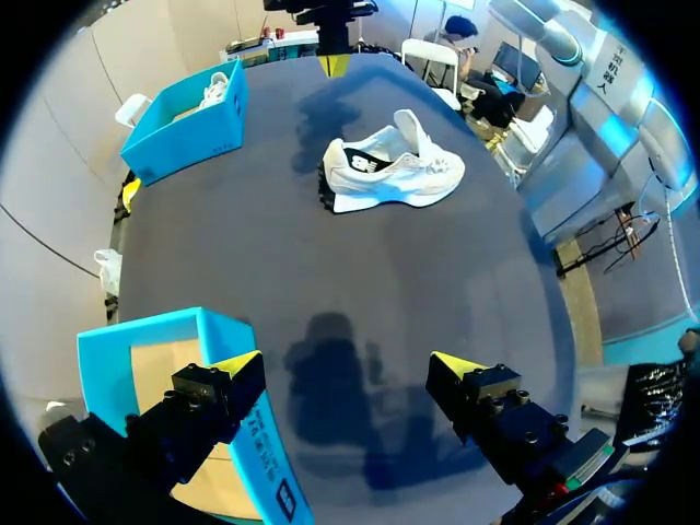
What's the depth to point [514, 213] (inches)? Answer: I'd estimate 16.8 in.
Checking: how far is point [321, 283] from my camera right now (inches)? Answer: Looks like 13.8 in.
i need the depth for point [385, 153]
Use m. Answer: Approximately 0.373 m.
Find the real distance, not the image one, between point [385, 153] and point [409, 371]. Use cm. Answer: About 36.3 cm apart.
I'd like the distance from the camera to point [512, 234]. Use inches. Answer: I'd say 16.0 in.
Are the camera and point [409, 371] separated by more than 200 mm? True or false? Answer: True.
